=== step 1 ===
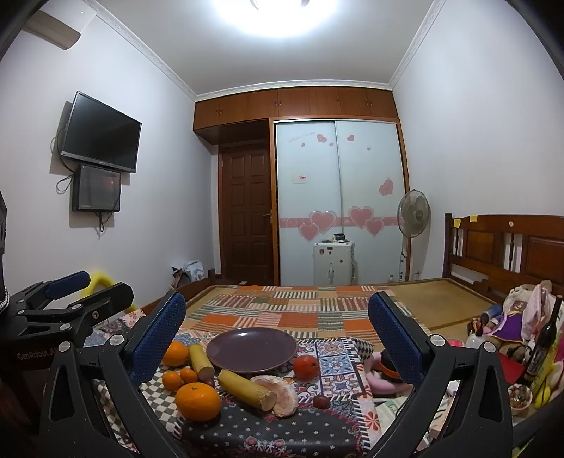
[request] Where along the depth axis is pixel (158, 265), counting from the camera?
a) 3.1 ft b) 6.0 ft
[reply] b)
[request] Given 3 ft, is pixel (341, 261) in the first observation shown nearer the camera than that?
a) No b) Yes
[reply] a)
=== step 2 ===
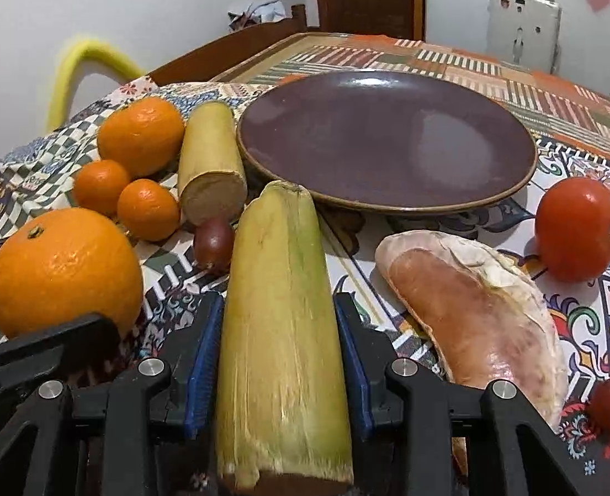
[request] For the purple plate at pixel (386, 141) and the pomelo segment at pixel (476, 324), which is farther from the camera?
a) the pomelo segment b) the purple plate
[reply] b)
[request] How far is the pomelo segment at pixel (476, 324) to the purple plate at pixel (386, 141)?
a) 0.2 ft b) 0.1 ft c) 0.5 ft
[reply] c)
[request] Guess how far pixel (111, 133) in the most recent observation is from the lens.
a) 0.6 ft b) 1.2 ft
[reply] a)
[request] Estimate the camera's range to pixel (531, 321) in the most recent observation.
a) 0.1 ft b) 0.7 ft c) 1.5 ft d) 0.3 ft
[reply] d)
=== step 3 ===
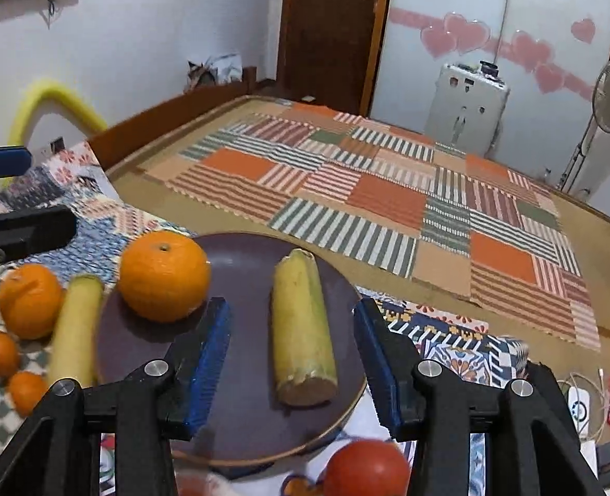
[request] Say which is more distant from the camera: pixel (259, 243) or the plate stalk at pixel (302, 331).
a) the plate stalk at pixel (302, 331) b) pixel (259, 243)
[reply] b)
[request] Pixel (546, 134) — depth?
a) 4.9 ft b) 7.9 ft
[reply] a)
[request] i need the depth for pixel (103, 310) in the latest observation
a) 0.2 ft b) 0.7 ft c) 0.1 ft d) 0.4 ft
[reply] b)
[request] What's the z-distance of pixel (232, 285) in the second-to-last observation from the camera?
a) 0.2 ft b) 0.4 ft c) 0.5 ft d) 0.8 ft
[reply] b)
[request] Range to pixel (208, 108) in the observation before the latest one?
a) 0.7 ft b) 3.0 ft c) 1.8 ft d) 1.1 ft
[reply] a)
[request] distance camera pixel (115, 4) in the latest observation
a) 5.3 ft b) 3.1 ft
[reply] b)
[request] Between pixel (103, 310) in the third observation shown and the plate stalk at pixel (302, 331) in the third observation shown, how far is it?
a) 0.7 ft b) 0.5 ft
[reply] b)
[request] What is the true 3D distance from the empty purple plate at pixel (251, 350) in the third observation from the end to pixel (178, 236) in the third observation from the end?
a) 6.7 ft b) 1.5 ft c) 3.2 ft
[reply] a)
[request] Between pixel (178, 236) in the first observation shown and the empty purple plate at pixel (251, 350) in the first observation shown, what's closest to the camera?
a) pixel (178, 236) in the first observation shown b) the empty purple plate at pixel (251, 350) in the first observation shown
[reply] b)
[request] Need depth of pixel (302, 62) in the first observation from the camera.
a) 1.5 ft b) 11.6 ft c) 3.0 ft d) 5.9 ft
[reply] d)
